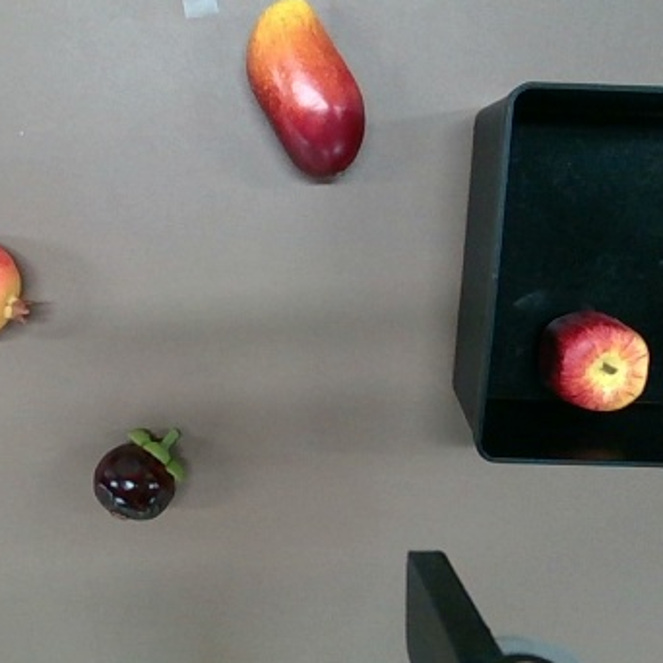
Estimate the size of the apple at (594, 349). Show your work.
True span ≈ 6.9 cm
Opposite edges: (594, 311), (594, 410)
Span in the image = 410 − 311 = 99 px
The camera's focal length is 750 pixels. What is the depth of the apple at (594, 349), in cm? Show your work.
Depth = focal length × true span ÷ span in the image = 750 × 6.9 ÷ 99 = 52.3 cm
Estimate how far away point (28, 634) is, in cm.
63.7
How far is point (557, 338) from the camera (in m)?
0.528
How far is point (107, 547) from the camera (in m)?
0.617
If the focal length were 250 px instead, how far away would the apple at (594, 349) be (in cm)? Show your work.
Depth = focal length × true span ÷ span in the image = 250 × 6.9 ÷ 99 = 17.4 cm
